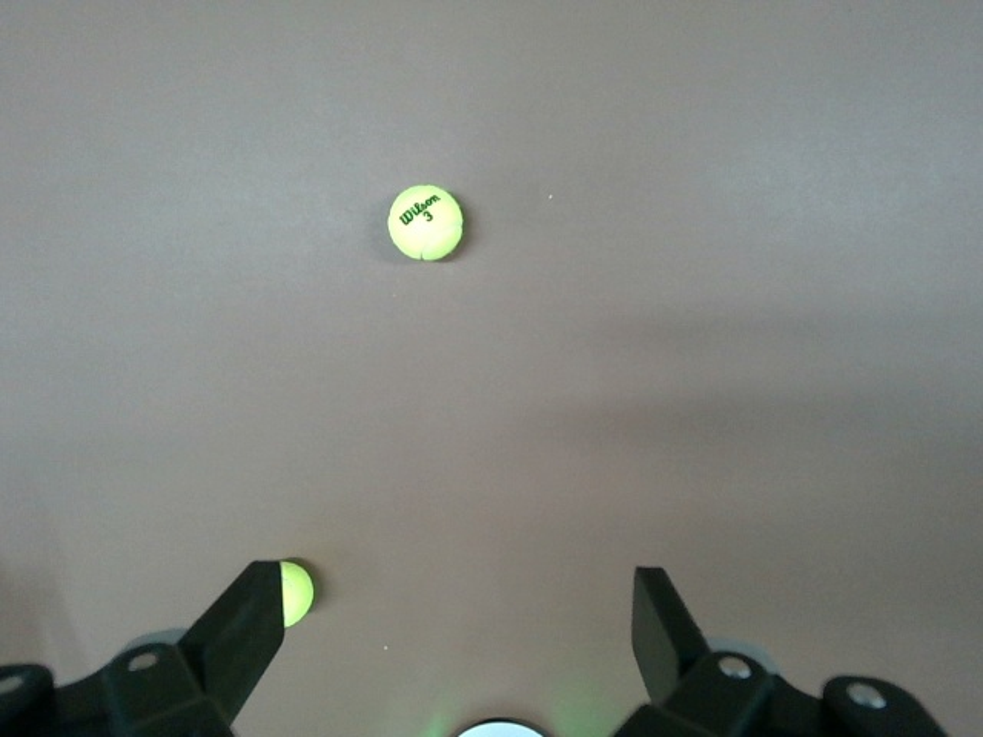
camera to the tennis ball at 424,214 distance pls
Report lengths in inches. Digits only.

20.8

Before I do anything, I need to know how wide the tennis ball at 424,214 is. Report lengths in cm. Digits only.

6.5

